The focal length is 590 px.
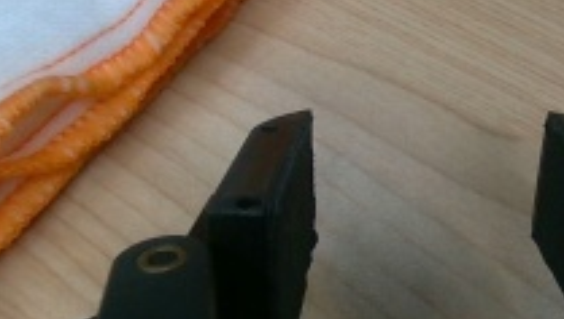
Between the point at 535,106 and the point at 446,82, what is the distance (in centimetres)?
2.2

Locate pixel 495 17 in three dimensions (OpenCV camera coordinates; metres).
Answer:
(0.056, -0.037, 0.146)

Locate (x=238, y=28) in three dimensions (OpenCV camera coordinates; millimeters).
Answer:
(-10, -33, 151)

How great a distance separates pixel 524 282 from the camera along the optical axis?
0.115 m

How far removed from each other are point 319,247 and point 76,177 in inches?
2.18

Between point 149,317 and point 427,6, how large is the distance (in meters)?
0.116

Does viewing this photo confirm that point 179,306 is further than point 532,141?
No

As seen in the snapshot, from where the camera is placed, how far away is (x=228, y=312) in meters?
0.076

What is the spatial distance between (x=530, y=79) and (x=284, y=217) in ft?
0.290

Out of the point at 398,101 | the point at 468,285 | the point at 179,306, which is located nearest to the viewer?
the point at 179,306

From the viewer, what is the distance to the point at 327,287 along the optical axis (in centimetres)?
11.8

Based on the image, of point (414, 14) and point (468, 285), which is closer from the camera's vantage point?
point (468, 285)

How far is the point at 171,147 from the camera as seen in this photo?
13.6cm

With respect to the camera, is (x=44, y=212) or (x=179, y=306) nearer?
(x=179, y=306)

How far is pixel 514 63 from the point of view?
139mm

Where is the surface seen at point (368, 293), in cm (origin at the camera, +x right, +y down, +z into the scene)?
(1.8, 2.7, 11.7)

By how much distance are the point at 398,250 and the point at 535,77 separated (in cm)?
5.7

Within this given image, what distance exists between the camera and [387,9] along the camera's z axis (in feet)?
0.493

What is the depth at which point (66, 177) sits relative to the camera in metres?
0.131

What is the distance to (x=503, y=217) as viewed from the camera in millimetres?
121

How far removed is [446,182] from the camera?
0.414 ft

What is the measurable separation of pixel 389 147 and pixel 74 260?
0.229 feet

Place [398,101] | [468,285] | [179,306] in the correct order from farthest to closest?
[398,101]
[468,285]
[179,306]
